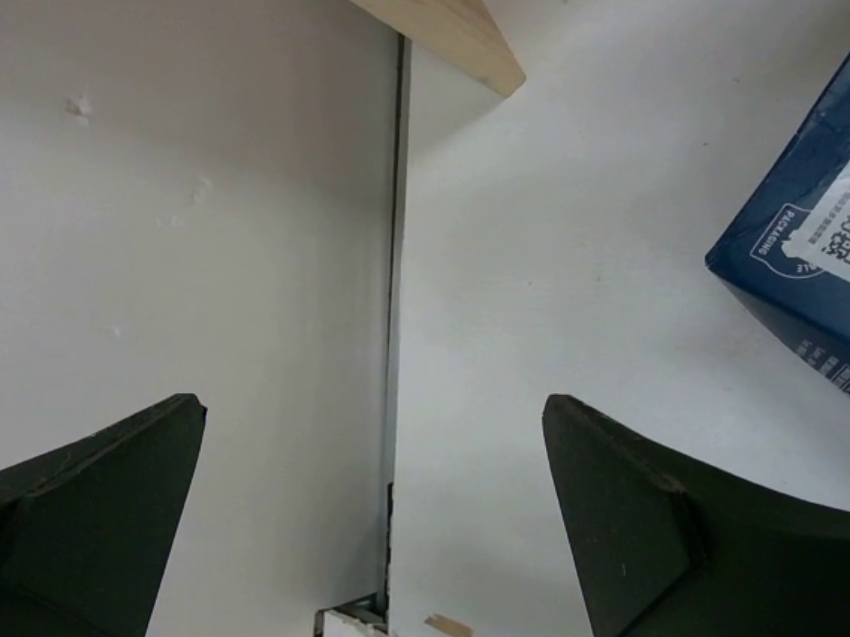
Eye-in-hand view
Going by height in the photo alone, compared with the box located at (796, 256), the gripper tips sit lower.
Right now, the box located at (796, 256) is 11.0 centimeters from the gripper tips.
